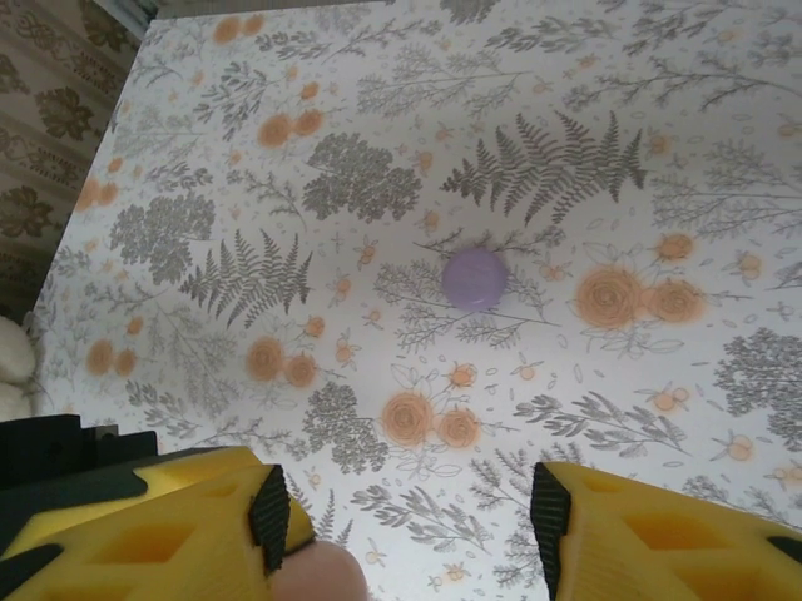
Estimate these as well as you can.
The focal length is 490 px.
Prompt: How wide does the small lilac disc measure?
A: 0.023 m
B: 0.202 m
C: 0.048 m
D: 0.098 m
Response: C

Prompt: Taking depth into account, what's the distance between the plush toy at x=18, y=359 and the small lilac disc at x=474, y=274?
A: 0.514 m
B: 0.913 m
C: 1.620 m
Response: A

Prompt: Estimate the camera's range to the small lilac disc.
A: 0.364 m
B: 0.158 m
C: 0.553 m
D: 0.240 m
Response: A

